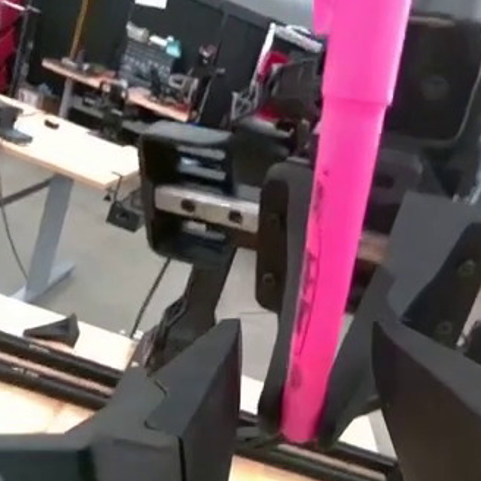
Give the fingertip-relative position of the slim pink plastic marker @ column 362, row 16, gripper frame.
Your fingertips get to the slim pink plastic marker @ column 362, row 16 if you move the hand 0.2 in to the right, 2.6 in up and 0.6 in back.
